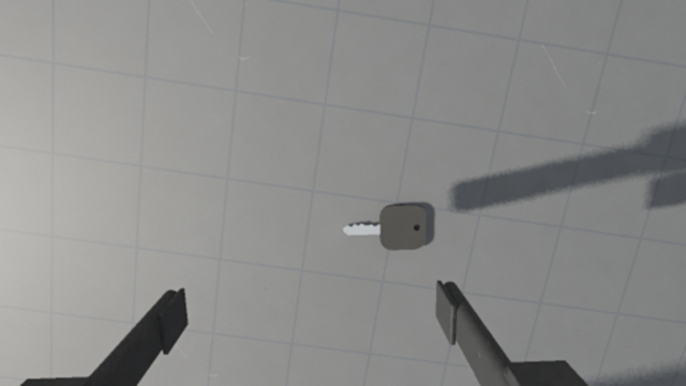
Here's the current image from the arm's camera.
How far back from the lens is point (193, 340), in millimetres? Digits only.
259

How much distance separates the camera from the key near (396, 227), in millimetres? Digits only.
242

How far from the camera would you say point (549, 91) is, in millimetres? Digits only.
230

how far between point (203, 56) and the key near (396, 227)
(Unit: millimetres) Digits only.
144

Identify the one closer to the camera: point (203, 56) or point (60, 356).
point (203, 56)

